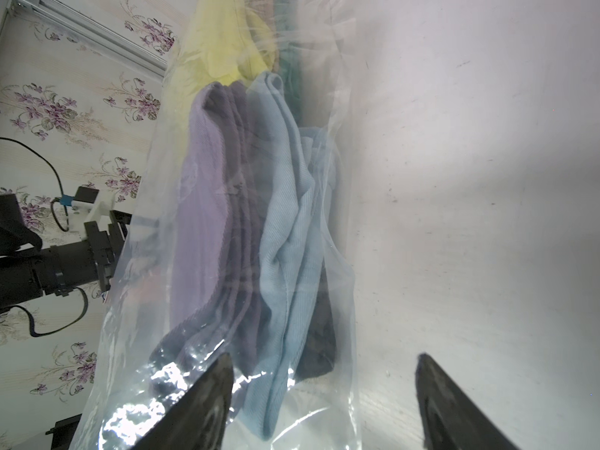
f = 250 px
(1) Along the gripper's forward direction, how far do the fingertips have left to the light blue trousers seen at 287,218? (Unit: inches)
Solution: 4.3 in
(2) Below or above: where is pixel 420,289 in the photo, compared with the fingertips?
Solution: above
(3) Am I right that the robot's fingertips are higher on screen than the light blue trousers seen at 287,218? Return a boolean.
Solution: false
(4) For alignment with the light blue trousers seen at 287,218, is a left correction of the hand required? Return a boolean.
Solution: true
